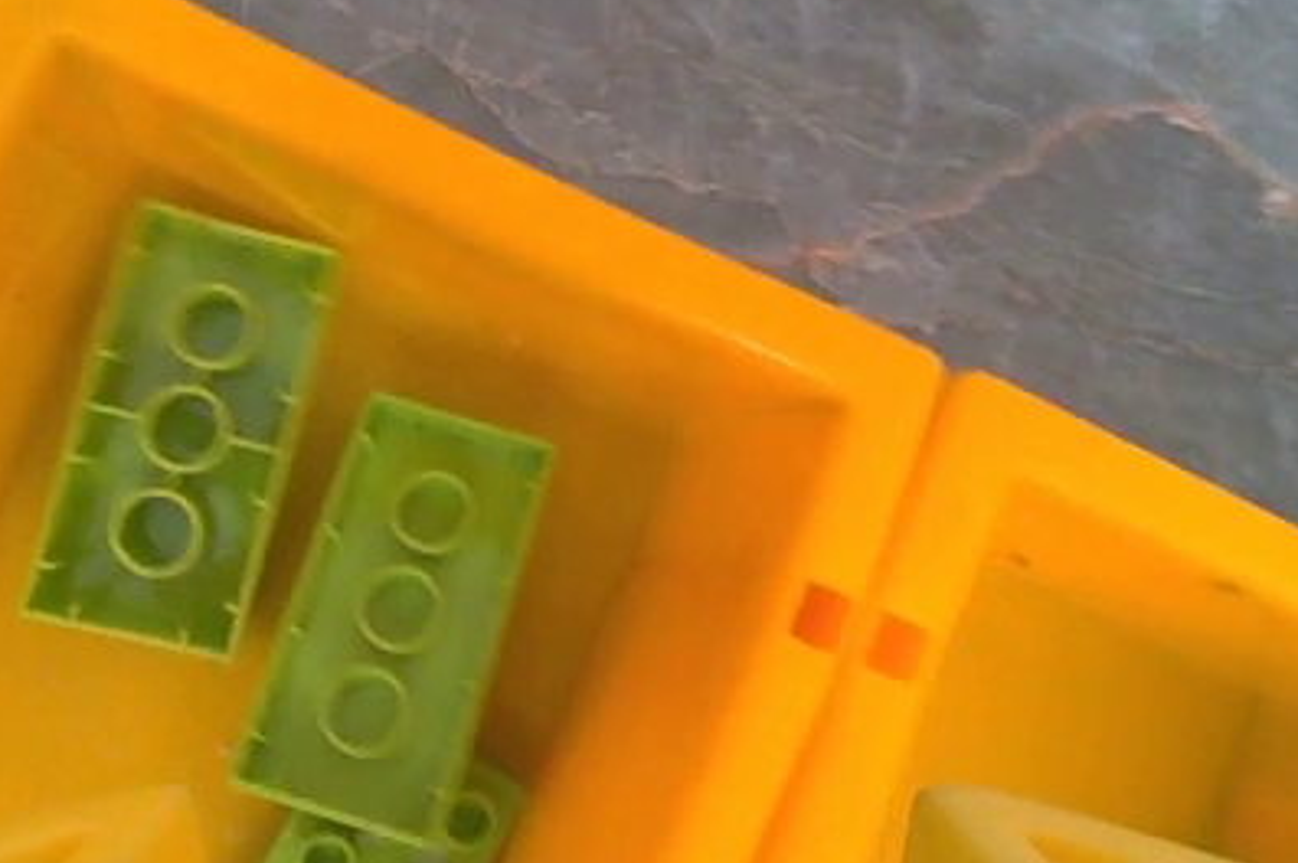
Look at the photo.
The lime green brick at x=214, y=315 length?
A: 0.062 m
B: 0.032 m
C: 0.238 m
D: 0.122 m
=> A
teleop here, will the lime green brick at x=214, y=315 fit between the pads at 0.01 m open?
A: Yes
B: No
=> B
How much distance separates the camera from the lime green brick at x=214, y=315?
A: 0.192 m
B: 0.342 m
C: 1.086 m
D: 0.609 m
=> A
